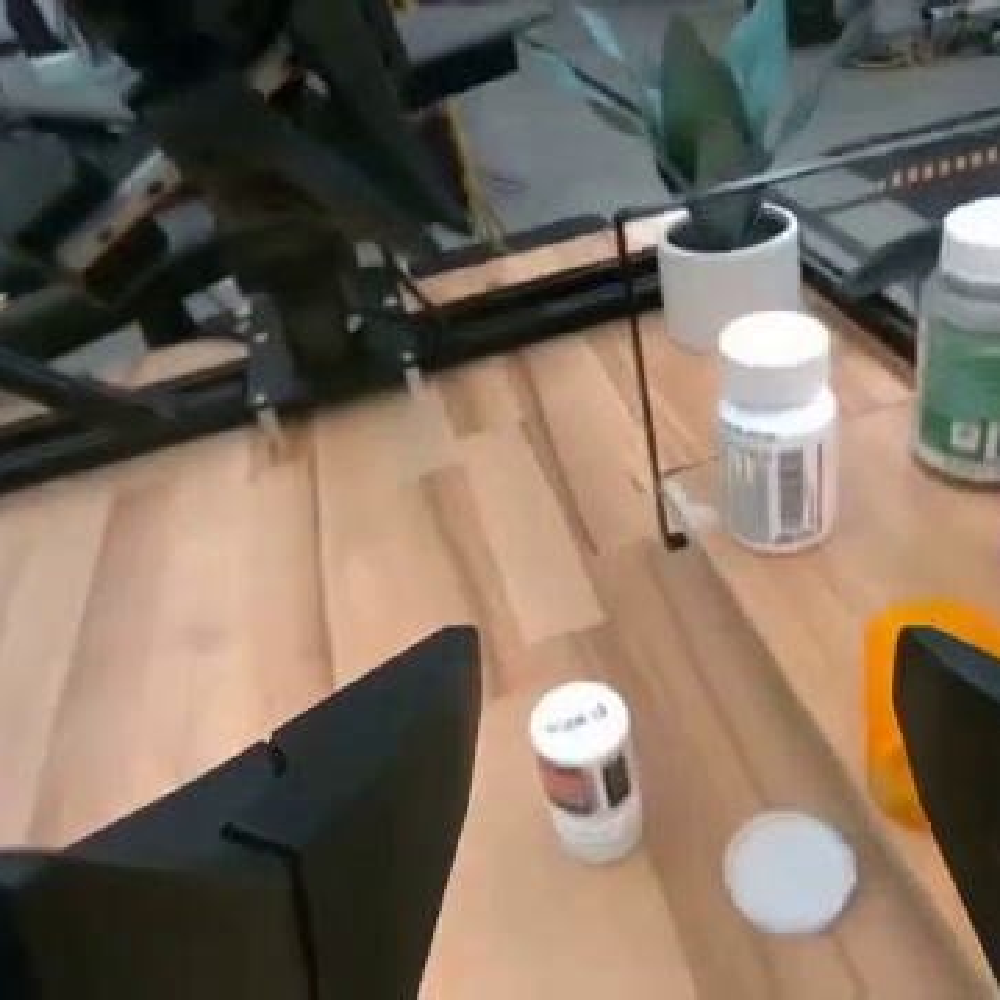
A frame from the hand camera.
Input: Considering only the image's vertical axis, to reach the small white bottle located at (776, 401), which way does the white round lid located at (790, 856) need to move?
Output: up
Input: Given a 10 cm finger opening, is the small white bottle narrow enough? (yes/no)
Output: yes
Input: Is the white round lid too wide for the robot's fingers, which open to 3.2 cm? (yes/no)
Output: yes
